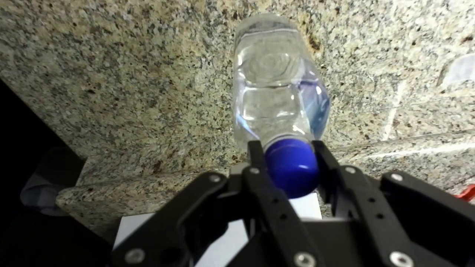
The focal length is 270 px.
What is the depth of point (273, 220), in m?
0.088
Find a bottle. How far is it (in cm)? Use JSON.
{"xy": [281, 104], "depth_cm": 17.6}
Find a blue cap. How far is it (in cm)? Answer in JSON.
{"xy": [291, 160], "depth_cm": 14.3}
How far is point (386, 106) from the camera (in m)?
0.515
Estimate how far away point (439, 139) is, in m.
0.442
